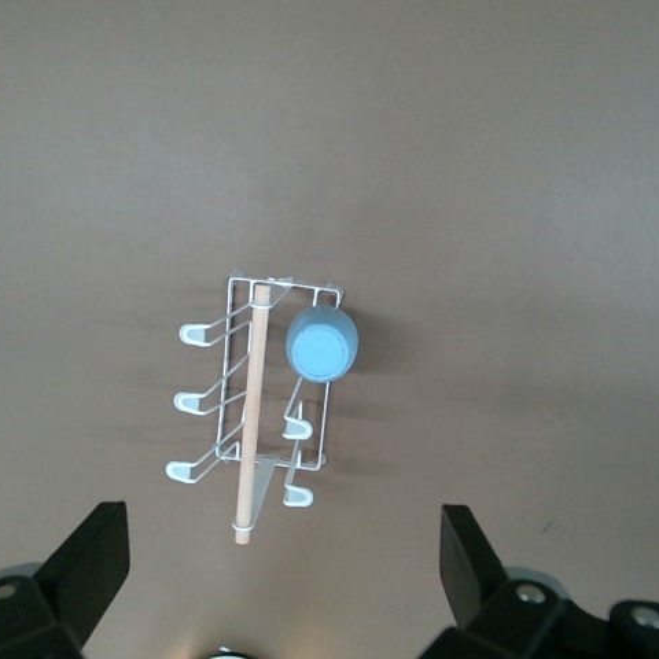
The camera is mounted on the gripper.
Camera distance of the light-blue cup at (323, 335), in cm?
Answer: It's about 48.2 centimeters away.
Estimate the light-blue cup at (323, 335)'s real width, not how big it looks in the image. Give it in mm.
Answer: Best guess: 65 millimeters.
